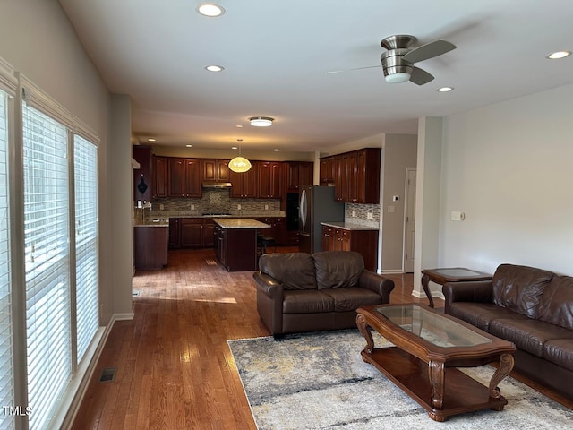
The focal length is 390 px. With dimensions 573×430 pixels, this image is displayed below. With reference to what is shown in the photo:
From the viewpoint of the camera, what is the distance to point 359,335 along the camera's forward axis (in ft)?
13.6

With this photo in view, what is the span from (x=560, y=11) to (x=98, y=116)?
374cm

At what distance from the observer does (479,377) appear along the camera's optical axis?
3268 mm

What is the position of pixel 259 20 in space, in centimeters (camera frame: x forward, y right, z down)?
(251, -18, -126)

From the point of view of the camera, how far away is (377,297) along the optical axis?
14.1ft

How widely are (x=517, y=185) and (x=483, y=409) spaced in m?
2.79

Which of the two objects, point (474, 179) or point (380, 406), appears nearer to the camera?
point (380, 406)

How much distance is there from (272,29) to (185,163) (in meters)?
7.93

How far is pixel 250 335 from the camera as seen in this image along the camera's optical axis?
13.6 feet

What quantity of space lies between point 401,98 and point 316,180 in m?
6.40

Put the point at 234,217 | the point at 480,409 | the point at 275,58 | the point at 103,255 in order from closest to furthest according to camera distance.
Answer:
the point at 480,409 < the point at 275,58 < the point at 103,255 < the point at 234,217

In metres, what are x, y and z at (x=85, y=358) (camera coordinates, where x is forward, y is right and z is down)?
(3.13, -1.62, 1.16)

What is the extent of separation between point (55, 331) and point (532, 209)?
462 centimetres

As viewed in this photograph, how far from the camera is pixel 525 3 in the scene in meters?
2.26

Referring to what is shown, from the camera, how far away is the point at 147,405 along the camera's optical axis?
9.04 feet

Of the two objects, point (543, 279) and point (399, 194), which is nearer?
point (543, 279)

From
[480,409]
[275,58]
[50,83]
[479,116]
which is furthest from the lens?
[479,116]

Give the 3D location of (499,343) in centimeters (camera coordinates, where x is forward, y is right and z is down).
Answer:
(271, 148, 90)

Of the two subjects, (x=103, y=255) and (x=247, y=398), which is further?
(x=103, y=255)

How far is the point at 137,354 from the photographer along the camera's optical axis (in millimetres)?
3615

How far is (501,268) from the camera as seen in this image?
4227mm

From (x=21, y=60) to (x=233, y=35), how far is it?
1.41m

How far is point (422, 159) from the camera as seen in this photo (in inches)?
224
